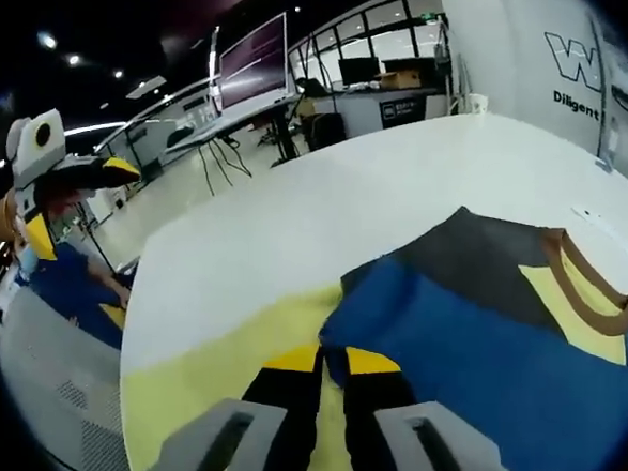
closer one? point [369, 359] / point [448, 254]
point [369, 359]
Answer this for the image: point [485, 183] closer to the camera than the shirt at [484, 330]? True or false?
false
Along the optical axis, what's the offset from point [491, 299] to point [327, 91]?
242.9 cm
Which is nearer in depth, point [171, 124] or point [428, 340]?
point [428, 340]
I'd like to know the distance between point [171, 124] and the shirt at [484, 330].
610.5 cm
